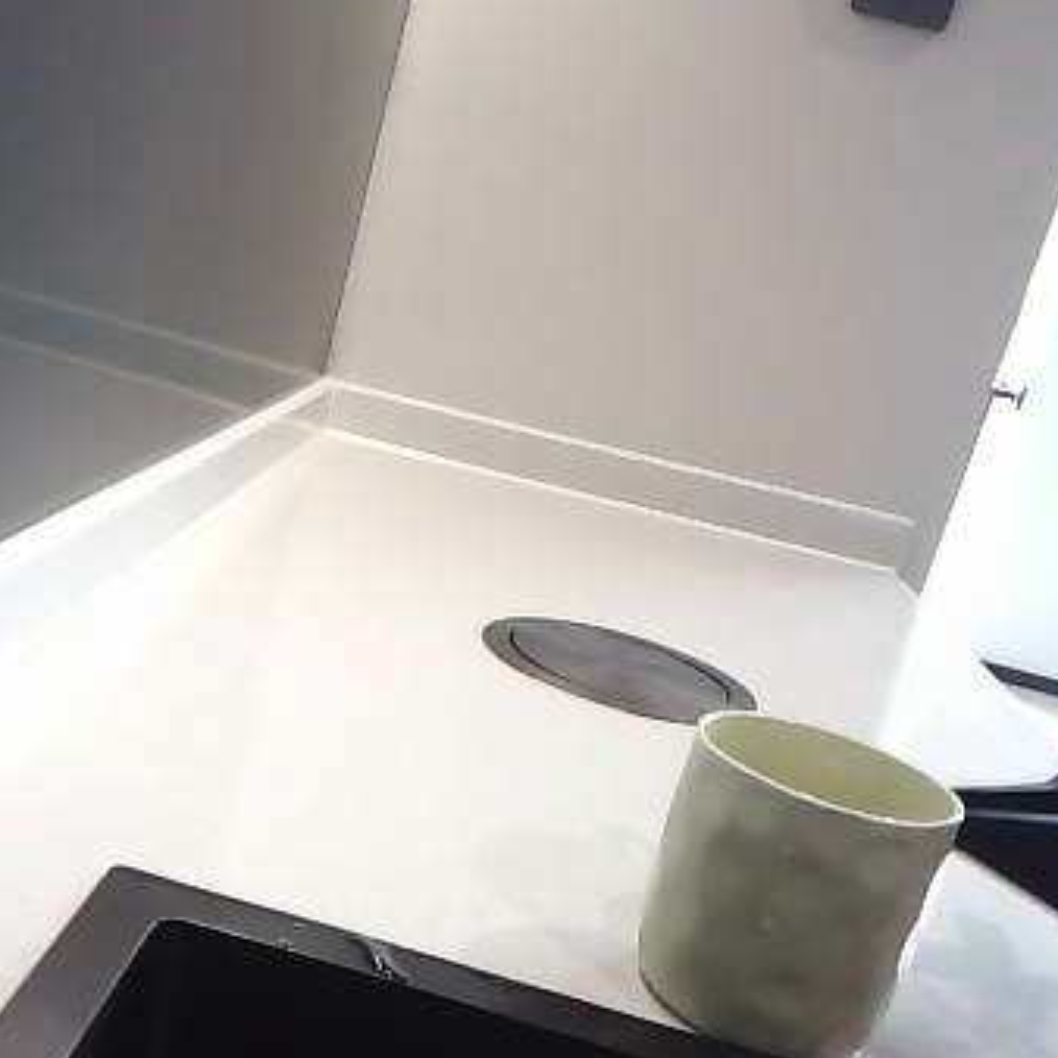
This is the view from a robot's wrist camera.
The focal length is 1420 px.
[request] If the camera's view of one object were obstructed by the other after lining them up, which would be getting obstructed, the drain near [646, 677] or the mug?
1: the mug 2: the drain
[reply] 2
[request] Which vertical line of a 3x3 composition grid lies farther from the mug: left or right?
1: left 2: right
[reply] 1
[request] Scrolling through this picture from its upper end, which of the mug or the drain do you come across first?
1: the mug 2: the drain
[reply] 2
[request] Within the frame, could more equal-width items be lined up side by side to the right of the mug than to its left?
1: yes 2: no
[reply] 2
